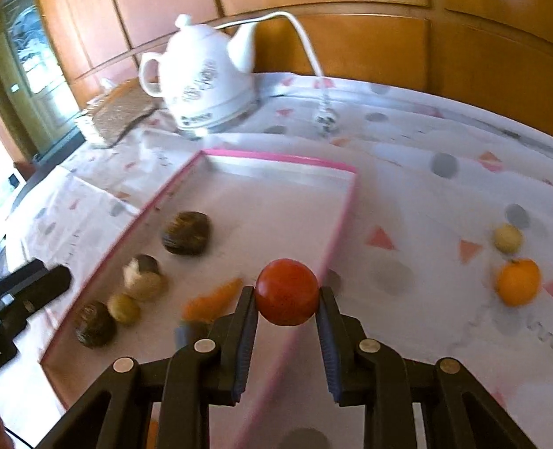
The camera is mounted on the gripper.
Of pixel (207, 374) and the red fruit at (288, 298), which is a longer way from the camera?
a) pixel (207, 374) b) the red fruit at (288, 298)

b) the red fruit at (288, 298)

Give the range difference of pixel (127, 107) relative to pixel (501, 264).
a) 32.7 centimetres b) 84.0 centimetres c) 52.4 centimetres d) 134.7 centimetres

a) 32.7 centimetres

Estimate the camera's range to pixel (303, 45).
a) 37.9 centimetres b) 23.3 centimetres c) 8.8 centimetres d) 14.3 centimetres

a) 37.9 centimetres

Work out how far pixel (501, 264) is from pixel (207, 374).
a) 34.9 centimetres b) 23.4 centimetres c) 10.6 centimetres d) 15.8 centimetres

b) 23.4 centimetres

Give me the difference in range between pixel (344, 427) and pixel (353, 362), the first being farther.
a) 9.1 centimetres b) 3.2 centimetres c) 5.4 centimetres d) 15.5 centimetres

c) 5.4 centimetres

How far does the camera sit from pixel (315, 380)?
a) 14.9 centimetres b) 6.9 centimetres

a) 14.9 centimetres

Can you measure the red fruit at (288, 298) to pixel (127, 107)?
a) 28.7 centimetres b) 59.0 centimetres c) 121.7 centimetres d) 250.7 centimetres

b) 59.0 centimetres

